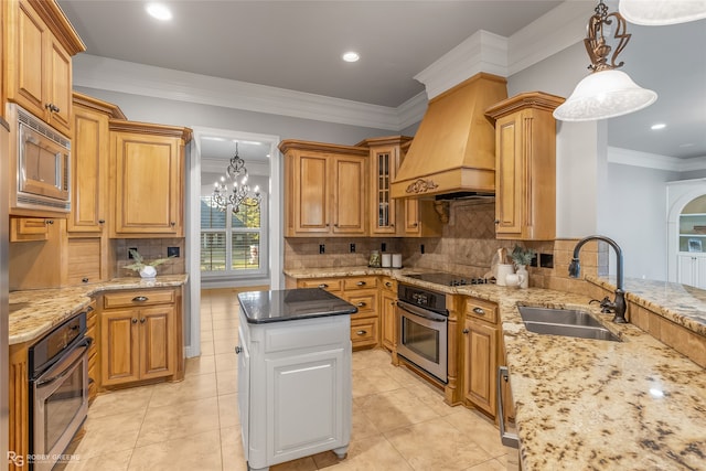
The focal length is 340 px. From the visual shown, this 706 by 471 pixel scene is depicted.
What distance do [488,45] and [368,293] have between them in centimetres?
272

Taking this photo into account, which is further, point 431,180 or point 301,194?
point 301,194

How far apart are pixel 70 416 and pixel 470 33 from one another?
4.02 meters

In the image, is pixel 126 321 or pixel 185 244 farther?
pixel 185 244

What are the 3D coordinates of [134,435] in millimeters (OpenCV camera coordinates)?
(-1508, 1375, 2352)

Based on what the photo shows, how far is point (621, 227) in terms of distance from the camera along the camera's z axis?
20.2 feet

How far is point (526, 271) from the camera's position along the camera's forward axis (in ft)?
9.18

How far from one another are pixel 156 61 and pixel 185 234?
1.78 metres

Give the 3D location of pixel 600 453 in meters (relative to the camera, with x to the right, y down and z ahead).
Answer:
(0.51, 0.45, 0.70)

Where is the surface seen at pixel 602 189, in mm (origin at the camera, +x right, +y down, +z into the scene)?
(1812, -336, 2477)

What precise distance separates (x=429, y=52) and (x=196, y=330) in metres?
3.80

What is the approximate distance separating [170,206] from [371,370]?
2.59 metres

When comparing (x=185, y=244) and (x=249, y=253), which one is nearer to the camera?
(x=185, y=244)

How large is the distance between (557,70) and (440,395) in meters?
2.83

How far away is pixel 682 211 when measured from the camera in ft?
20.8

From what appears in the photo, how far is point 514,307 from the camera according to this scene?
7.00 feet

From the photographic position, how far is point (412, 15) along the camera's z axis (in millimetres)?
2730

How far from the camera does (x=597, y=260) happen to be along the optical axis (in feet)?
7.96

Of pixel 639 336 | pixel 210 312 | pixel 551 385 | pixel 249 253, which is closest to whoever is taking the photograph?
pixel 551 385

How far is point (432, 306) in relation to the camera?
9.74 feet

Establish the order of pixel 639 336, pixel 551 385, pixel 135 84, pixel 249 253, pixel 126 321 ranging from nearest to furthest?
1. pixel 551 385
2. pixel 639 336
3. pixel 126 321
4. pixel 135 84
5. pixel 249 253

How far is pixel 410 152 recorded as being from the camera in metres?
3.62

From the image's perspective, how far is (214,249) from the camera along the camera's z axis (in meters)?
7.98
